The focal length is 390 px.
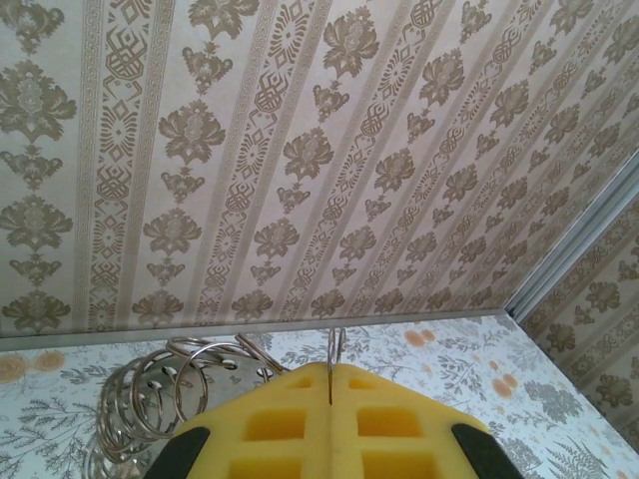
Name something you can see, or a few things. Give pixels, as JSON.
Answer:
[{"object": "thin metal keyring", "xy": [336, 347]}]

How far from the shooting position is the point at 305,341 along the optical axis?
636 mm

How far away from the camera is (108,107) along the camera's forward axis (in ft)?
1.218

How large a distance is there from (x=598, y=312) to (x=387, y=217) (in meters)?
0.582

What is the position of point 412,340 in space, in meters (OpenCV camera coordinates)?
(0.171, 0.191, 0.737)

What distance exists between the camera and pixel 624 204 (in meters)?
0.806

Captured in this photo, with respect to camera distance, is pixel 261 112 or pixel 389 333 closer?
pixel 261 112

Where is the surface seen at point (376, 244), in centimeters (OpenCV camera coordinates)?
(9.0, 0.8, 65.2)

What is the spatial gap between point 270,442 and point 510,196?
0.745 metres

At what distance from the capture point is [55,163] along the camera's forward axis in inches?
15.14

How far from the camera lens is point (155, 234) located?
1.570 ft

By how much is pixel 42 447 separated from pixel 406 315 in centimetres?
62.5

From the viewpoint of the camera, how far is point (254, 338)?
60.4 centimetres

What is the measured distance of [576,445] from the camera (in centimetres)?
66.9

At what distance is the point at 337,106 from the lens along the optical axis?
1.517ft

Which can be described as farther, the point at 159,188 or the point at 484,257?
the point at 484,257

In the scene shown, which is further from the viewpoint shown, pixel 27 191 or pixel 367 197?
pixel 367 197

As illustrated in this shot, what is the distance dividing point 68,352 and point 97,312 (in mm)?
60
